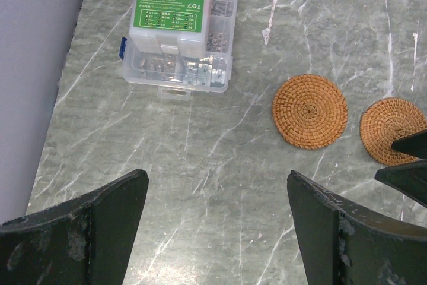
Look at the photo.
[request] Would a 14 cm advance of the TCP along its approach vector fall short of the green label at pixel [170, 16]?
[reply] Yes
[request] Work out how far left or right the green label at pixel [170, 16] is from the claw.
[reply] Left by 5.8 cm
